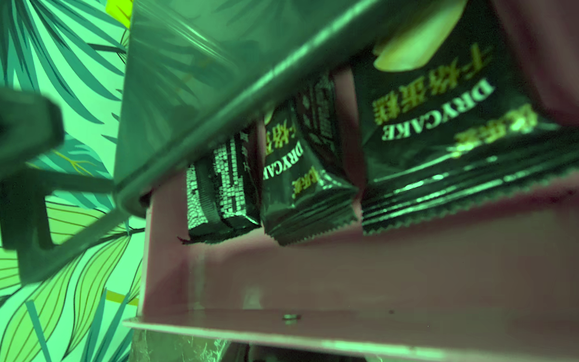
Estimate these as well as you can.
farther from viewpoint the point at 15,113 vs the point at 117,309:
The point at 117,309.
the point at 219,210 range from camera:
11.0cm.
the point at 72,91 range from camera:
52.1cm.
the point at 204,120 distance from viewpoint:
8.8cm.
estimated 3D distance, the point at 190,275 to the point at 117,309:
51.7cm.
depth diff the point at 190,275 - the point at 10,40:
-31.3cm.
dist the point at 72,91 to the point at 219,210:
58.2cm.
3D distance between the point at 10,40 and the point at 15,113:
57.4cm.
